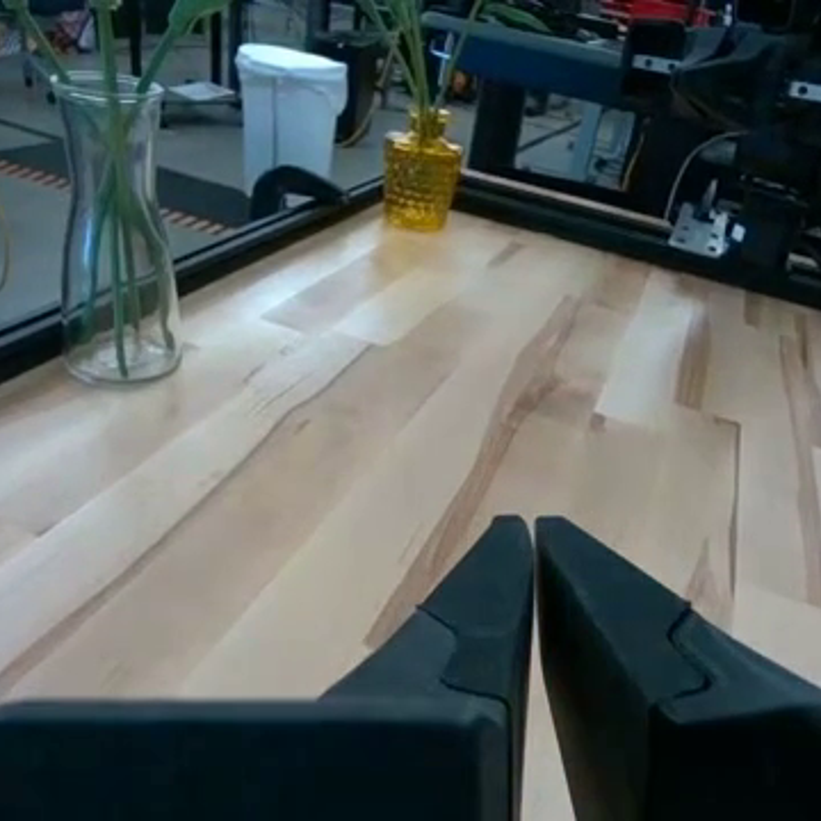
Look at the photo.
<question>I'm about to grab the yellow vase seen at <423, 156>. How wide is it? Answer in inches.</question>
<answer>Approx. 2.6 inches</answer>
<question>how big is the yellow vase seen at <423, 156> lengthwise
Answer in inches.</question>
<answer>Approx. 4.0 inches</answer>
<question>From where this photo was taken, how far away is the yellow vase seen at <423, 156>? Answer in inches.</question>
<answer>Approx. 25.6 inches</answer>
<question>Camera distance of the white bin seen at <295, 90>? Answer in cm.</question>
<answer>Approx. 306.7 centimetres</answer>
